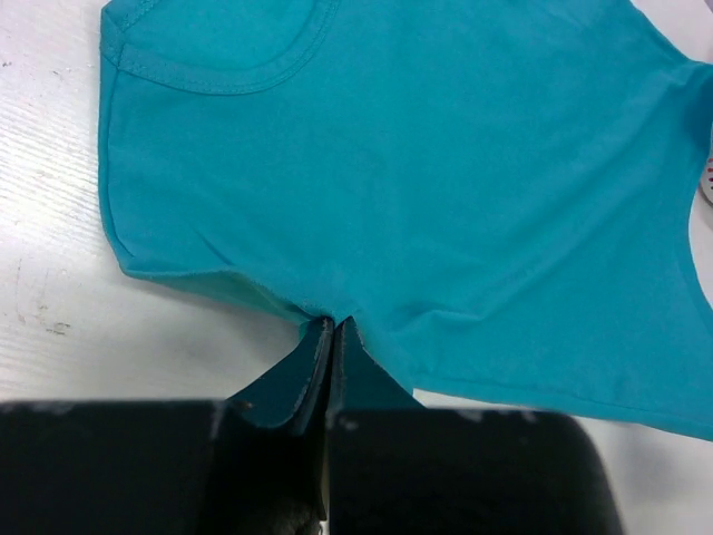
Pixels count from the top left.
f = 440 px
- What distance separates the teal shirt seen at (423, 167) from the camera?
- I'd say 12 inches.
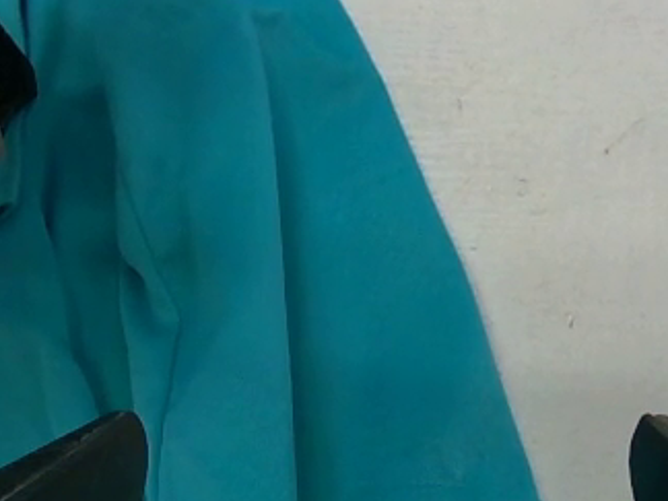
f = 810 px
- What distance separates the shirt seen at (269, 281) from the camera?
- I'd say 11 inches.
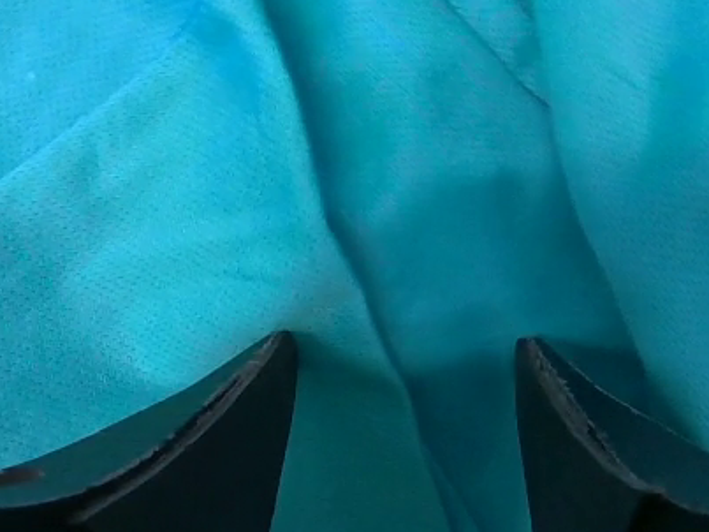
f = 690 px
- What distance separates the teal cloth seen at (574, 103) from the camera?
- I'd say 5 inches.
